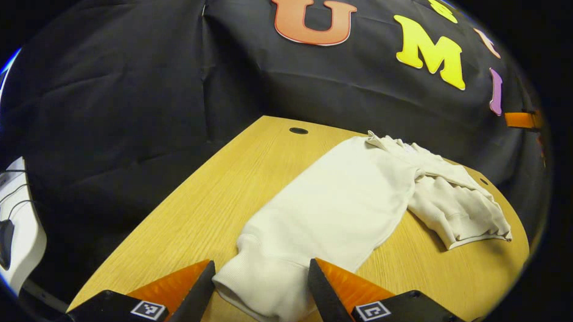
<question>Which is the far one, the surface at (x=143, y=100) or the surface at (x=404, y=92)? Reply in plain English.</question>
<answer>Seen from the camera, of the surface at (x=143, y=100) and the surface at (x=404, y=92) the further one is the surface at (x=404, y=92).</answer>
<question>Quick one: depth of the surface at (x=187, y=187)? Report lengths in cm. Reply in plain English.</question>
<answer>The image puts the surface at (x=187, y=187) at a depth of 22.1cm.</answer>
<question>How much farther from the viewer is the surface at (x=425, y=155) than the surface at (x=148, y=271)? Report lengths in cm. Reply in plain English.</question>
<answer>Taking the surface at (x=148, y=271) as the reference, the surface at (x=425, y=155) is farther away by 41.6cm.</answer>
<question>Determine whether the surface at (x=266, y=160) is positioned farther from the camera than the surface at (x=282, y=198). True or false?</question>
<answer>true</answer>
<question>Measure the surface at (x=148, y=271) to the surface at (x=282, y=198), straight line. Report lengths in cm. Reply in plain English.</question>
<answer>The 3D distance between the surface at (x=148, y=271) and the surface at (x=282, y=198) comes to 15.5cm.</answer>
